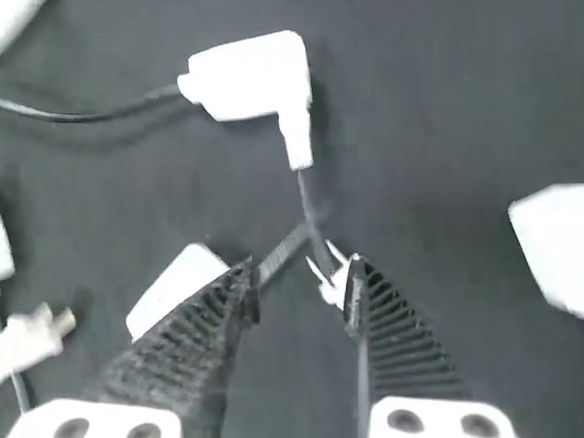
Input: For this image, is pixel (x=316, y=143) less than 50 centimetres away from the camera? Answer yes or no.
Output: yes
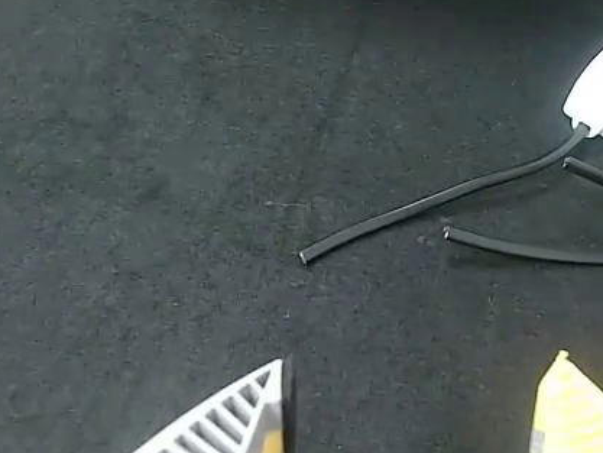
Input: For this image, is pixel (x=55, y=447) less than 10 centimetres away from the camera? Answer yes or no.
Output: no
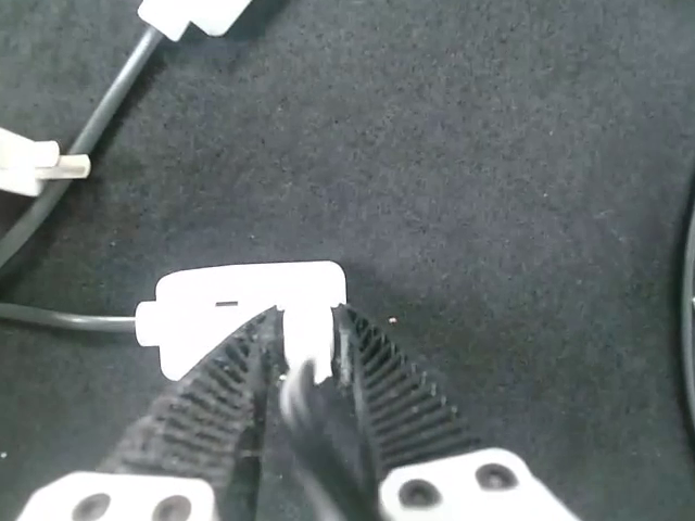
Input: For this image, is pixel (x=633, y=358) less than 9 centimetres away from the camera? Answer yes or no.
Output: no
